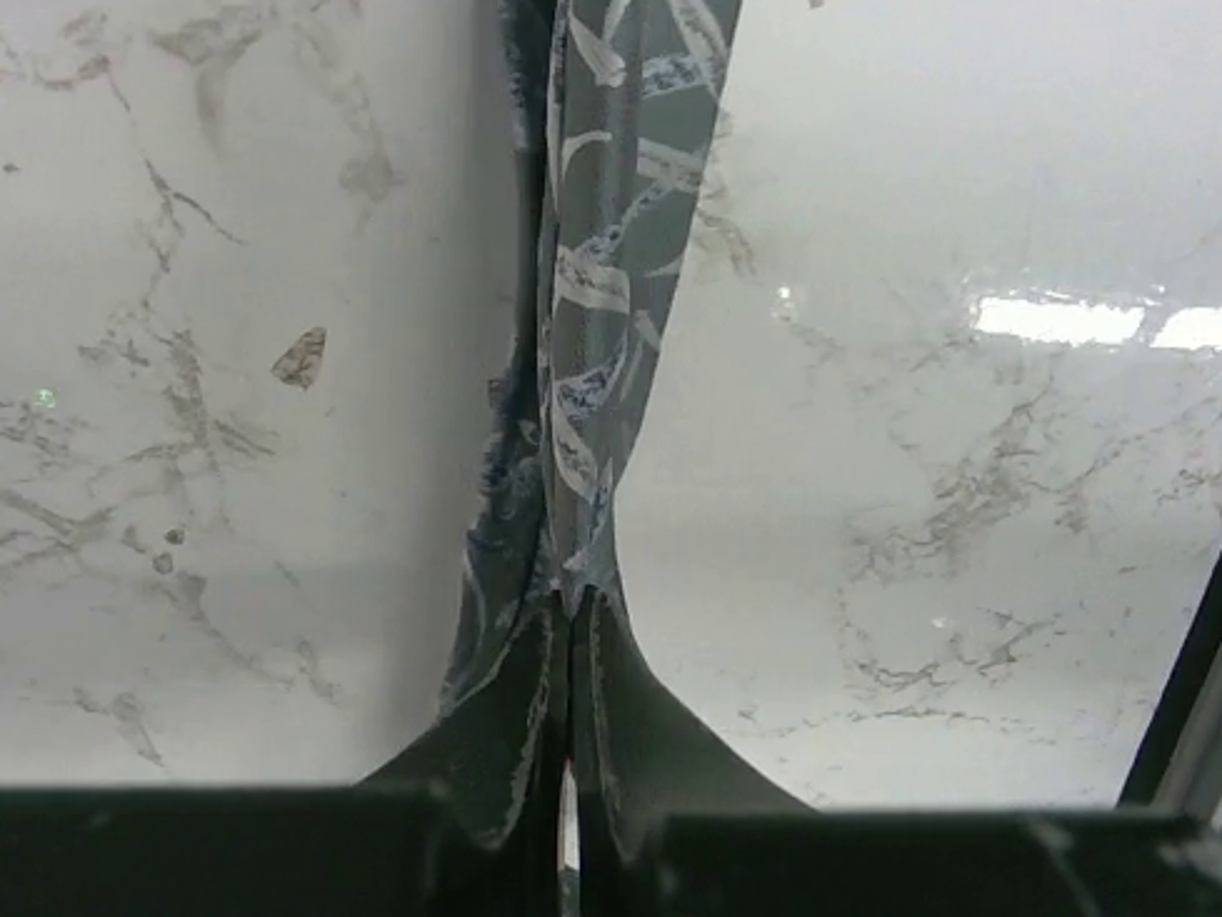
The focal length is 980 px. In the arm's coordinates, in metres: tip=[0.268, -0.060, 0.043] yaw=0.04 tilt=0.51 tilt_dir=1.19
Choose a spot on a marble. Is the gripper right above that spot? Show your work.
Marble: at (1038, 181)
Where the gripper would land: (535, 523)
Gap right in the picture ≈ 0.099 m
Gap up in the picture ≈ 0.056 m
Picture right, in the arm's axes = (cos(yaw), sin(yaw)) = (cos(0.04), sin(0.04)) = (0.999, 0.040)
Picture up, in the arm's axes = (-sin(yaw), cos(yaw)) = (-0.040, 0.999)
Move = gap right * picture right + gap up * picture up = 0.099 * (0.999, 0.040) + 0.056 * (-0.040, 0.999) = (0.097, 0.060) m
Target = tip + move = (0.268, -0.060) + (0.097, 0.060) = (0.365, 0.000) m
Distance to move = sqrt(0.097^2 + 0.060^2) = 0.114 m
Lined up (within 0.02 m)? 0.114 >= 0.02, so no
